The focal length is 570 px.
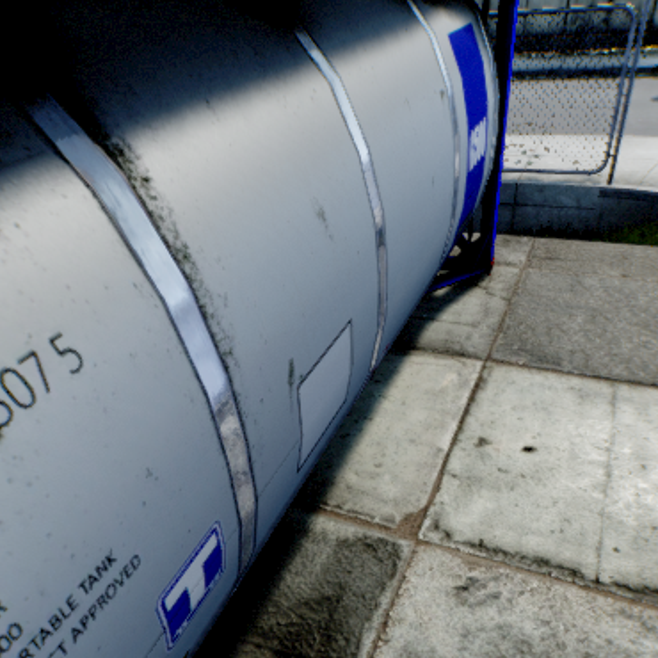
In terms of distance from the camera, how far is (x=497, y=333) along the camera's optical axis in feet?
17.7

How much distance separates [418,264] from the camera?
12.6 ft

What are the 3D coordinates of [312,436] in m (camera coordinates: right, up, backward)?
(-0.08, -0.52, -2.65)

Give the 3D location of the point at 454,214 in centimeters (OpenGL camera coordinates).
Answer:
(97, 86, -456)

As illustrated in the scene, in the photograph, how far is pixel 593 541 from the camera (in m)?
3.26

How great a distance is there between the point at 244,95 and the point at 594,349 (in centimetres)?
399

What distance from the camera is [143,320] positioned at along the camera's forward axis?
1.57m

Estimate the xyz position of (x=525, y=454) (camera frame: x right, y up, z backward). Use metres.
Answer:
(1.39, -0.90, -3.95)

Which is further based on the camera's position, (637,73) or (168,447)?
(637,73)

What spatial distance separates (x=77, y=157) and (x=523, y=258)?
5960 mm

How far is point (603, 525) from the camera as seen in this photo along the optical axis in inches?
132

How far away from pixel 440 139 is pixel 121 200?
2790 millimetres

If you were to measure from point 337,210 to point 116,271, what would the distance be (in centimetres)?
127

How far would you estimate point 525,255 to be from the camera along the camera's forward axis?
6.83 metres

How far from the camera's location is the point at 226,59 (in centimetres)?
224

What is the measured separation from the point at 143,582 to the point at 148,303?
80 cm

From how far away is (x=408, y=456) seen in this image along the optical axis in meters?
4.03

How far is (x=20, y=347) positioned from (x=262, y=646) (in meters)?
2.30

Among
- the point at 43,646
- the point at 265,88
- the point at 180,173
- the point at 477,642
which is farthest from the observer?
the point at 477,642

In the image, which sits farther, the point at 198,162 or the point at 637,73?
the point at 637,73

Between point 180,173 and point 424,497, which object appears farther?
point 424,497

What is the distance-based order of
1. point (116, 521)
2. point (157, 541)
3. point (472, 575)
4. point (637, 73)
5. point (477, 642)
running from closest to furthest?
1. point (116, 521)
2. point (157, 541)
3. point (477, 642)
4. point (472, 575)
5. point (637, 73)

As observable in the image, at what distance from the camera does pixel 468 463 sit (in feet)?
12.8
